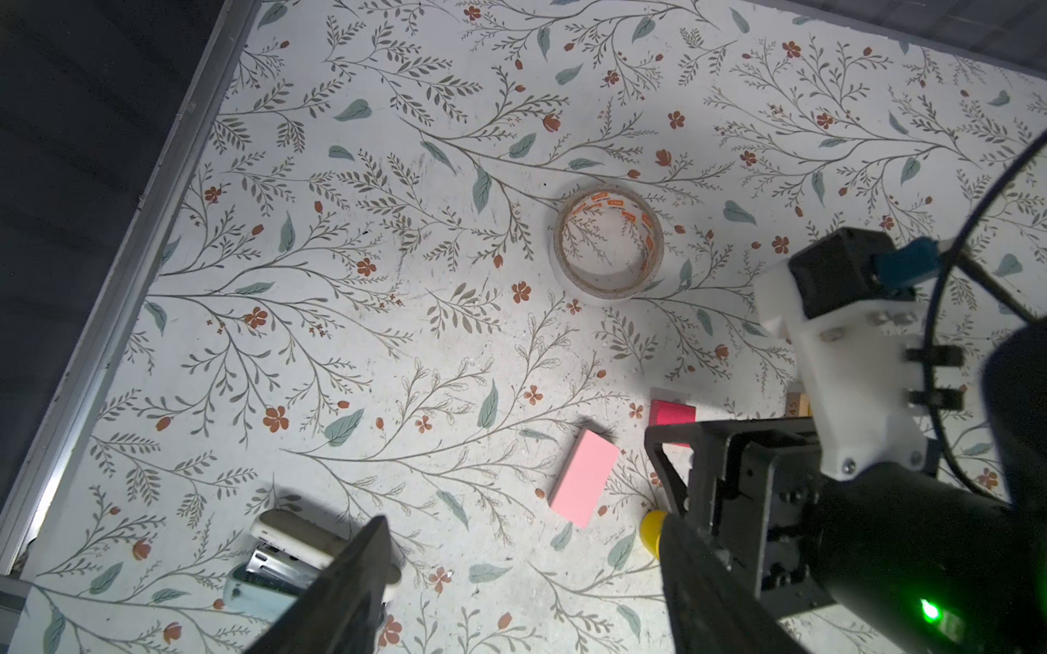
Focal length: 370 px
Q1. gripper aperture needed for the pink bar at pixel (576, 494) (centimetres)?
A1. 3.2 cm

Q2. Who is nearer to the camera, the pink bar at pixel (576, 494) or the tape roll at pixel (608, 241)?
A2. The pink bar

